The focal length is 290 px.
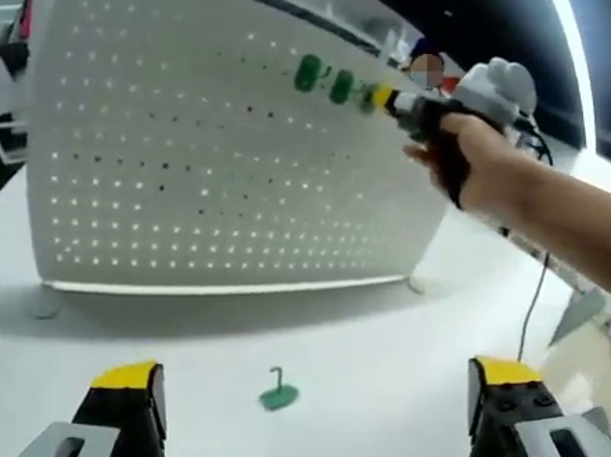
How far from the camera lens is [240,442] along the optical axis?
22.4 centimetres

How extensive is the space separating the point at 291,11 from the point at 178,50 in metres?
2.381

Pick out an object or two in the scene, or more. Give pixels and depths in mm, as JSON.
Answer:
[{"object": "spare hook", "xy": [277, 393], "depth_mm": 288}, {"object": "pegboard", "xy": [212, 151], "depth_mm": 305}, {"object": "tabletop", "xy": [392, 345], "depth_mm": 430}]

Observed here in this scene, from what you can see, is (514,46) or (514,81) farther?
(514,46)

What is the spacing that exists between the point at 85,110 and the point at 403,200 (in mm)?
490

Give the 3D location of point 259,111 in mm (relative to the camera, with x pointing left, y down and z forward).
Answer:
(51, -129, 305)

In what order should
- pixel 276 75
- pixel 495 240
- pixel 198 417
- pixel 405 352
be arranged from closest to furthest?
pixel 198 417 < pixel 276 75 < pixel 405 352 < pixel 495 240

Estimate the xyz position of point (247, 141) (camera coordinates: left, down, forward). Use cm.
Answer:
(6.6, -9.7, 31.8)

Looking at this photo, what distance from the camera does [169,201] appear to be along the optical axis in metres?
0.309

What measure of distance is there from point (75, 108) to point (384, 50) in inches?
111.29

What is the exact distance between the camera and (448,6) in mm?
2284

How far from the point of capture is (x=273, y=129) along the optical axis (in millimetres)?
325

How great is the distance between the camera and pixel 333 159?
0.385 metres

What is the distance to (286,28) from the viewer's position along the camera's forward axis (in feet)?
0.863

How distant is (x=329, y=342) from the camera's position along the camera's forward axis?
0.397 m

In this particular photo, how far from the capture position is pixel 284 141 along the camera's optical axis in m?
0.340

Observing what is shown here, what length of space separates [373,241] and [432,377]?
10.16 inches
